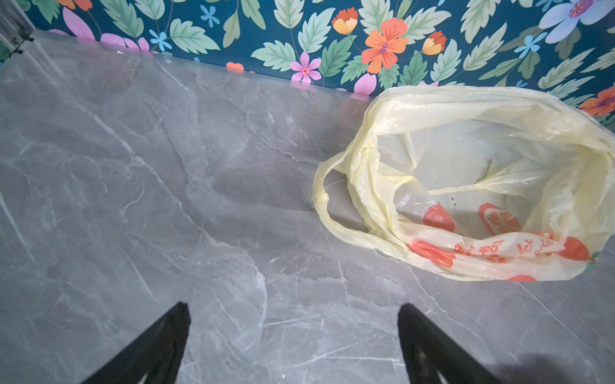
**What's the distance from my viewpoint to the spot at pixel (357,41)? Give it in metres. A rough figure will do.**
0.36

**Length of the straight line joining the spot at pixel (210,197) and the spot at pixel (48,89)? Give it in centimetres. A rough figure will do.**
28

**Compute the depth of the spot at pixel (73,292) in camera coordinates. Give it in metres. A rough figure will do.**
0.21

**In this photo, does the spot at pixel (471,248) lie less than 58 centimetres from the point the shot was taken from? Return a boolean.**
true

